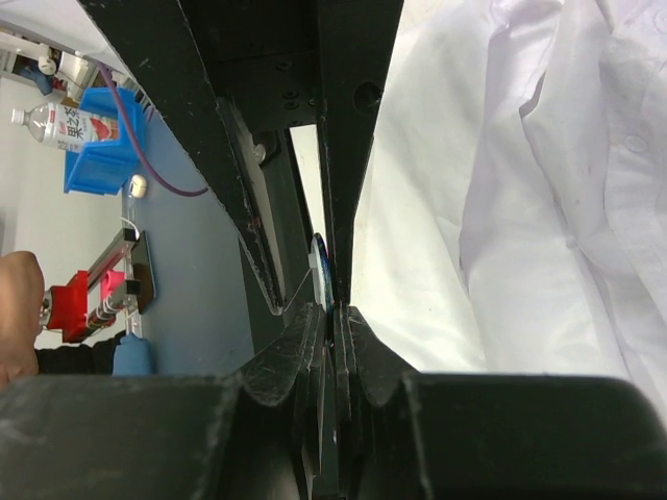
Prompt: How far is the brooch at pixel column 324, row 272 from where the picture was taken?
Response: 0.146 meters

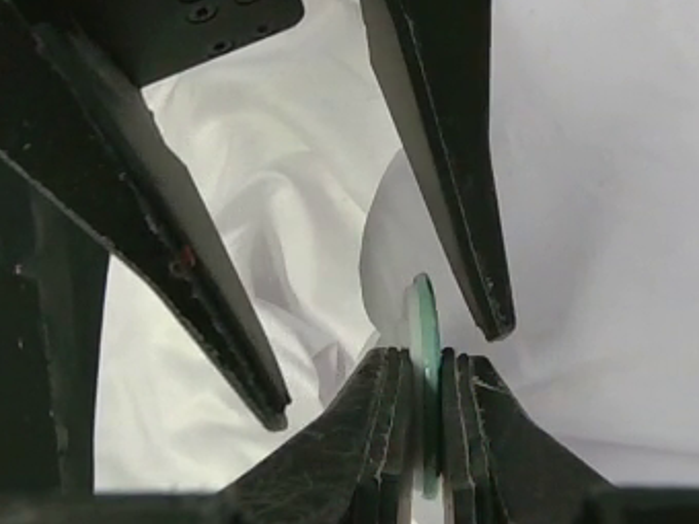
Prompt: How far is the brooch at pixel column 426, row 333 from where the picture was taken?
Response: 0.140 meters

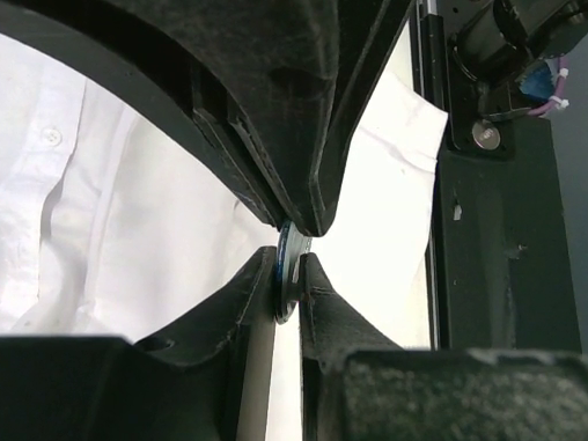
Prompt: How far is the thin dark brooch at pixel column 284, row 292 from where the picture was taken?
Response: 0.103 meters

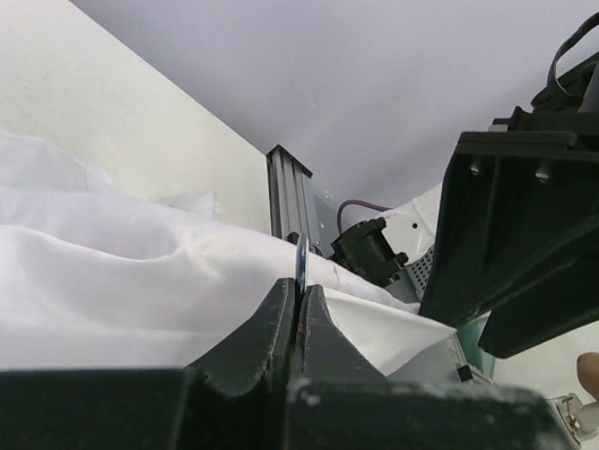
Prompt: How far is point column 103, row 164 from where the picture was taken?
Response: 0.431 meters

